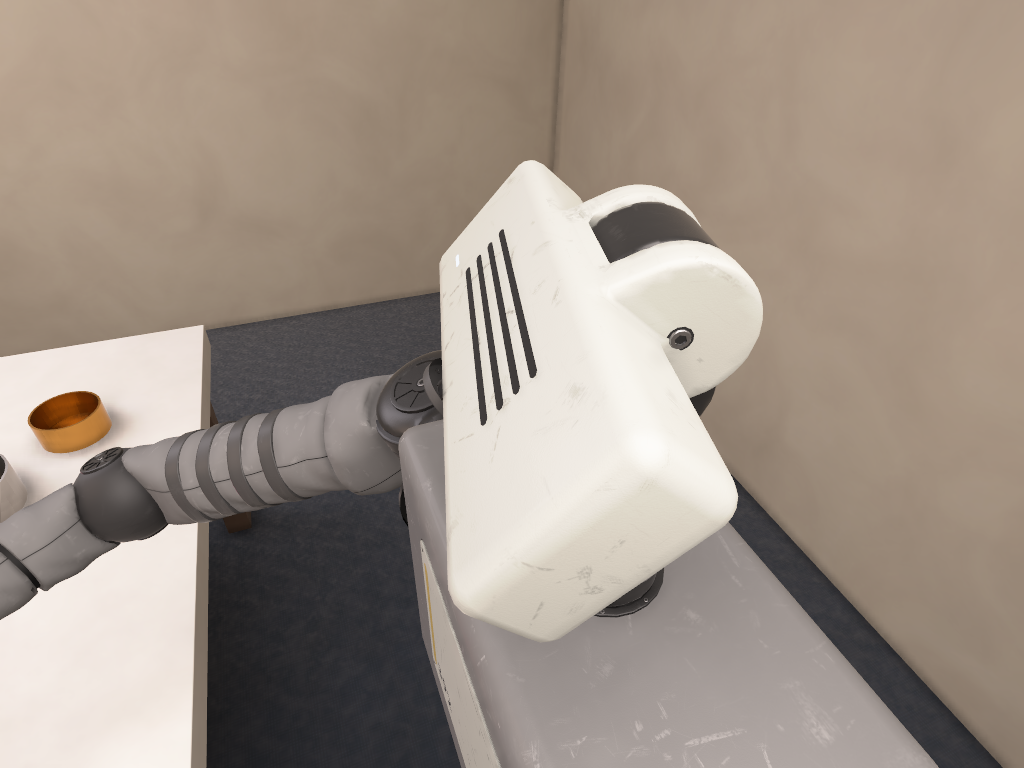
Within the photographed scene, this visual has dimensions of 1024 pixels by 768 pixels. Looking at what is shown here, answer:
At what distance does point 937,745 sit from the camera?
58.55 inches

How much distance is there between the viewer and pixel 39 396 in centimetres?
135.6

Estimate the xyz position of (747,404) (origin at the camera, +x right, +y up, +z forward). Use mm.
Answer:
(801, -70, 2051)

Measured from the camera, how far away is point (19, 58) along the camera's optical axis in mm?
2107

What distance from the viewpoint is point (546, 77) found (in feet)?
9.21

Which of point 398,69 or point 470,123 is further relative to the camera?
point 470,123

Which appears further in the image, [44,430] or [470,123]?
[470,123]

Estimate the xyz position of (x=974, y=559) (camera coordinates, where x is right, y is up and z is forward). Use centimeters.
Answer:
(108.2, -41.1, 141.1)

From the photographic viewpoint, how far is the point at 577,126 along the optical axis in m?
2.76

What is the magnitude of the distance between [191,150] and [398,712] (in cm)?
225.4

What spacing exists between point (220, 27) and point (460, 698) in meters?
2.65

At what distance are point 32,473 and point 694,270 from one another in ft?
4.62

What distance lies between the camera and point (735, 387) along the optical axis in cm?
209.2

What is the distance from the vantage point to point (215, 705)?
152.5 centimetres

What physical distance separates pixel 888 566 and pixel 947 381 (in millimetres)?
567

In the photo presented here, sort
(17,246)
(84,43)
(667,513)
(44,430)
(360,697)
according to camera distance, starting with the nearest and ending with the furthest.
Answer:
(667,513)
(44,430)
(360,697)
(84,43)
(17,246)

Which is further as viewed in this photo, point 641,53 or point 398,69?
point 398,69

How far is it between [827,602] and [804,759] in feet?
5.93

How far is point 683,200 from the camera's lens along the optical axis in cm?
215.0

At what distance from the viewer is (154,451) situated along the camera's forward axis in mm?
600

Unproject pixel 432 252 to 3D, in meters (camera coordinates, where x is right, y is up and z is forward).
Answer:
(-0.410, 0.678, 3.109)

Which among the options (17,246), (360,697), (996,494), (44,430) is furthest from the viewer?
(17,246)

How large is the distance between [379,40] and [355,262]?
985 millimetres
